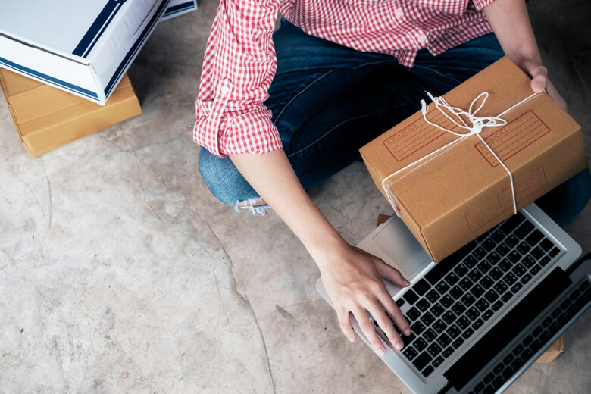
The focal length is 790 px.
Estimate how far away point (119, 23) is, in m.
1.383
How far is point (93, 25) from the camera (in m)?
1.369
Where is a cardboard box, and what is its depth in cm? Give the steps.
Position in the image: (470, 164)
Edge pixels: (392, 202), (567, 114)
Size in the image = √((567 - 392)² + (202 - 114)²) = 196 px
Physical size ≈ 24.2 cm
Distance = focal length × physical size / size in the image = 790 × 24.2 / 196 = 97.5 cm
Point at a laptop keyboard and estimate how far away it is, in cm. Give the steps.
Position in the image: (470, 289)
Edge pixels: (402, 353), (537, 229)
Size in the image = √((537 - 402)² + (353 - 229)²) = 183 px
Physical size ≈ 24.4 cm
Distance = focal length × physical size / size in the image = 790 × 24.4 / 183 = 105.3 cm
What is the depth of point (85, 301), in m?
1.466
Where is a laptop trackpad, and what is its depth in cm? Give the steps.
Position in the image: (401, 247)
Edge pixels: (383, 226), (420, 267)
Size in the image = √((420 - 383)² + (267 - 226)²) = 55 px
Physical size ≈ 7.4 cm
Distance = focal length × physical size / size in the image = 790 × 7.4 / 55 = 106.3 cm
